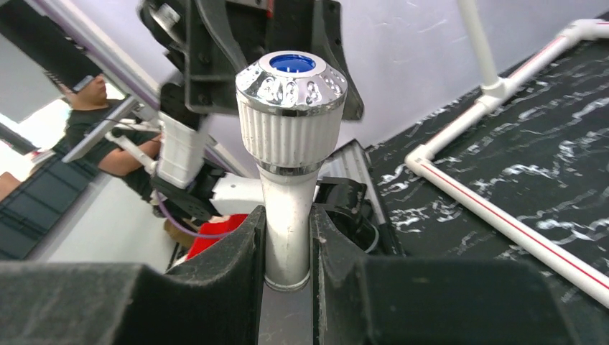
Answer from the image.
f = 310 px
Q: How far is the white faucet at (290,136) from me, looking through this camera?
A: 9.9 cm
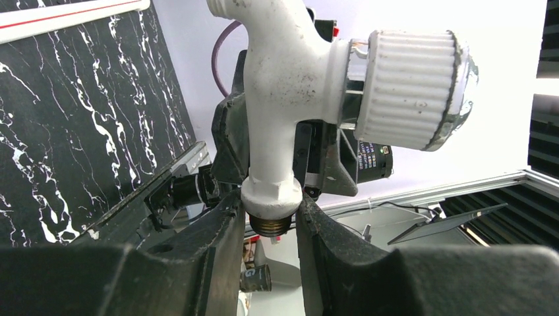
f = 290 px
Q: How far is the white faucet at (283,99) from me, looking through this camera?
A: 9.5 cm
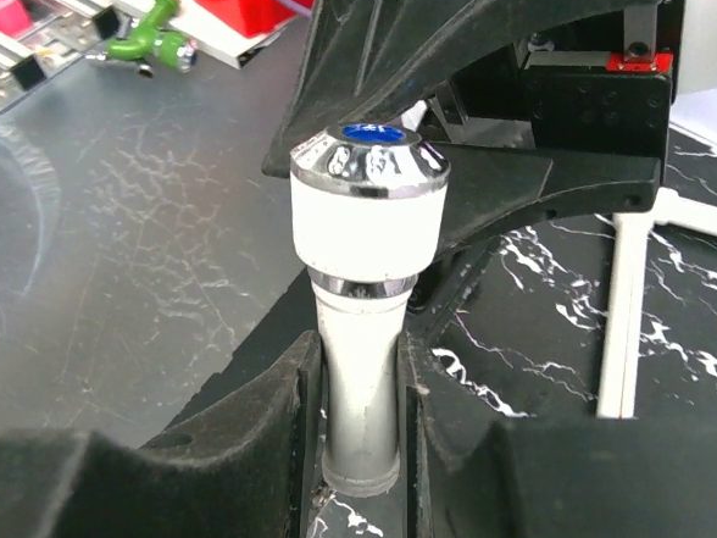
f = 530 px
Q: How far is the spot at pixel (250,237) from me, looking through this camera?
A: 48.6 cm
